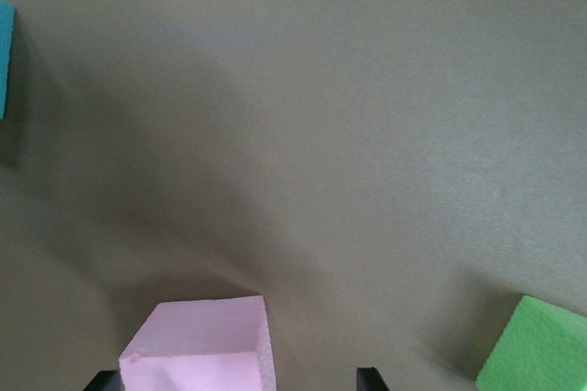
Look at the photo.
Which side is the pink cube at (205,382) on compared to the green cube at (542,382) in the image, right or left? Format: JSON
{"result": "left"}

Does the gripper undershoot the green cube at (542,382) with its fingertips when it advances 23 mm in its pointing direction? Format: JSON
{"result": false}

